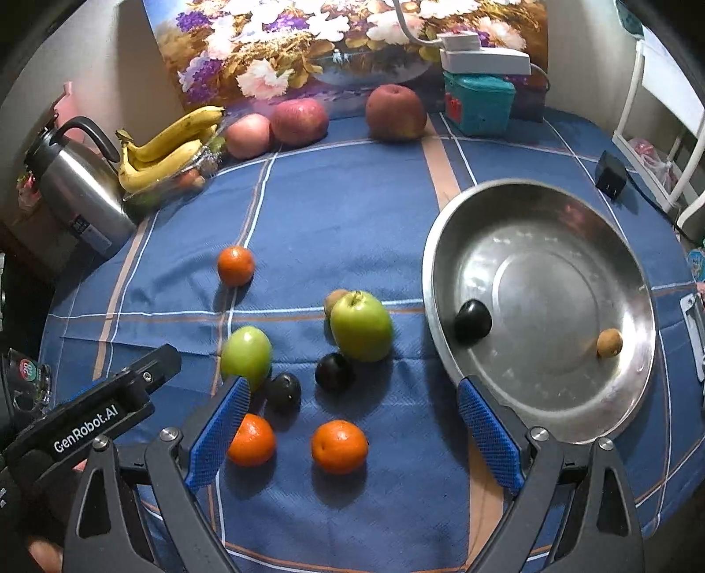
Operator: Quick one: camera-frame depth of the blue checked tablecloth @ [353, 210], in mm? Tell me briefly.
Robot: Approximately 250 mm.
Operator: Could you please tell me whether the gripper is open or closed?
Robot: The gripper is open, with its two blue-padded fingers spread apart.
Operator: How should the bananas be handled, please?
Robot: Gently, to avoid bruising them
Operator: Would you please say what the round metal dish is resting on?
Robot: On the blue tablecloth
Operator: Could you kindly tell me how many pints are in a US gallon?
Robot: There are eight US pints in one US gallon.
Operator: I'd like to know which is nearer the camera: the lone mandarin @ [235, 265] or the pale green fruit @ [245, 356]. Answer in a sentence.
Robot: That would be the pale green fruit.
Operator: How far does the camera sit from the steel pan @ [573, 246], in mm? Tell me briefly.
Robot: Approximately 196 mm.
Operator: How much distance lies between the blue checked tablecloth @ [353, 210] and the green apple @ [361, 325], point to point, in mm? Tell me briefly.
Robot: Approximately 135 mm.
